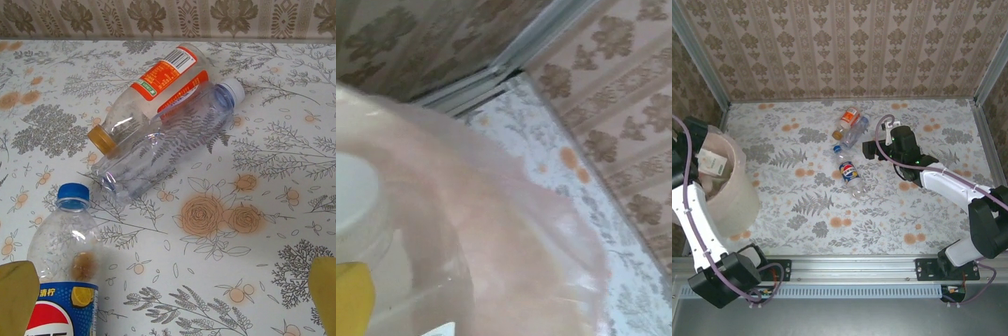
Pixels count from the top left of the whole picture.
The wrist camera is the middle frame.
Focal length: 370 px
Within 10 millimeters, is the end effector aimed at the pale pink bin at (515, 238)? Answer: nope
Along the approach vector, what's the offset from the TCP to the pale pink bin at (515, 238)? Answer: 40 millimeters
